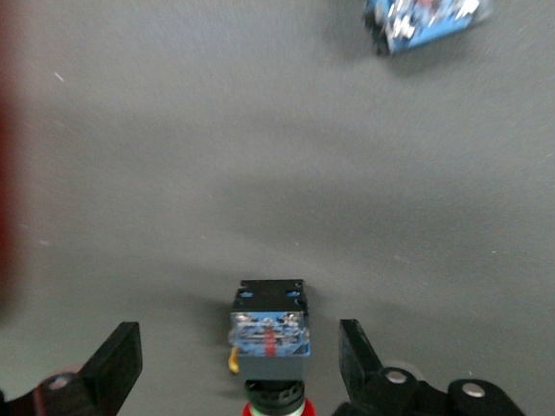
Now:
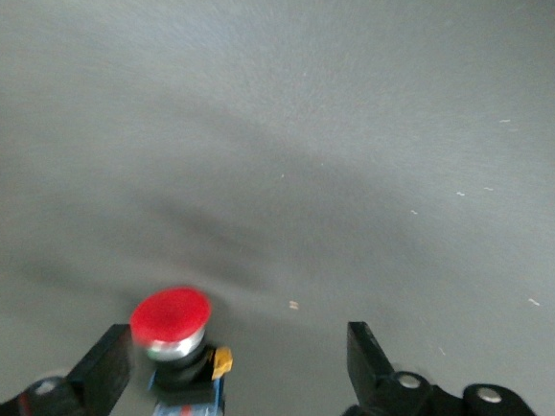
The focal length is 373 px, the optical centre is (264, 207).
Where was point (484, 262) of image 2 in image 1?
out of view
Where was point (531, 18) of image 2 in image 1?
out of view
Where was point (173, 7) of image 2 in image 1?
out of view
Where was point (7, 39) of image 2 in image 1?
out of view
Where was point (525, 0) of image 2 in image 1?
out of view
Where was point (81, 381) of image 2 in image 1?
on the gripper
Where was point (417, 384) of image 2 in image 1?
on the gripper
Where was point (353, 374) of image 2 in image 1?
on the gripper
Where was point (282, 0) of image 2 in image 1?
out of view
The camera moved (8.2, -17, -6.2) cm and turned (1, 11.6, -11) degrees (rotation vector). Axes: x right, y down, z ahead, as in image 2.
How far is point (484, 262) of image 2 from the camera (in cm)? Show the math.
Same point in image 1: out of view, so can't triangulate
Depth by eye ≈ 20.0 cm
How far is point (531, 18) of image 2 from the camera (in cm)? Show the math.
Same point in image 1: out of view, so can't triangulate
Depth by eye ≈ 16.5 cm
